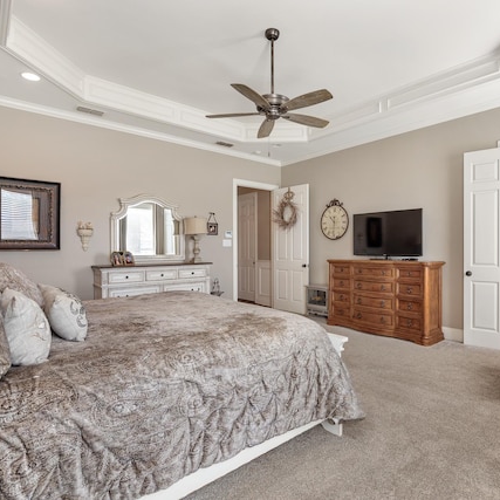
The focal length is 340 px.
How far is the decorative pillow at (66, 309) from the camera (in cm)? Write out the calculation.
Edges: (40, 285), (83, 340)
Actual span: about 35.5 cm
Span in the image = sqrt((83 - 40)^2 + (340 - 285)^2) = 70 px
Depth = focal length * actual span / span in the image = 340 * 35.5 / 70 = 172.4 cm
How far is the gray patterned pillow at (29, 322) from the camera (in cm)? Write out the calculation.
Edges: (18, 291), (28, 365)
Actual span: about 30.8 cm
Span in the image = sqrt((28 - 18)^2 + (365 - 291)^2) = 75 px
Depth = focal length * actual span / span in the image = 340 * 30.8 / 75 = 139.6 cm
